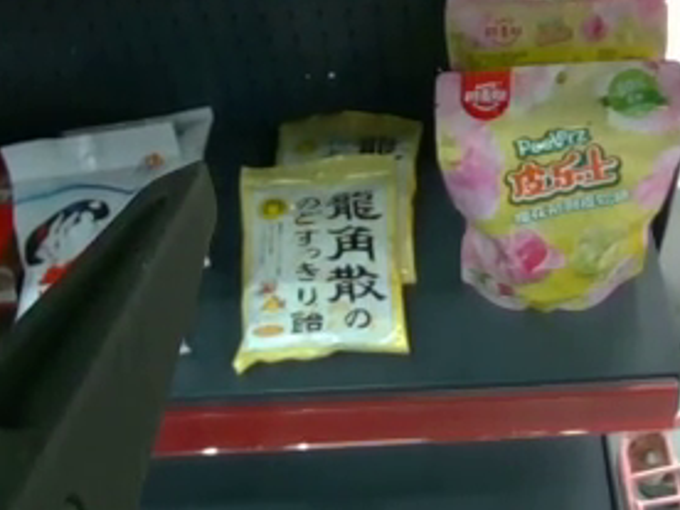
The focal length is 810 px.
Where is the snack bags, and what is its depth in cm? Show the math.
Position in the image: (328, 257)
Edges: (244, 266), (397, 257)
Apparent size = √((397 - 244)² + (266 - 257)²) = 153 px
True size ≈ 12.2 cm
Depth = focal length · true size / apparent size = 810 · 12.2 / 153 = 64.6 cm
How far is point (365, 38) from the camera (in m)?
0.701
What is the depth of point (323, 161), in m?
0.686
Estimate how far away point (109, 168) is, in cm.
66.8
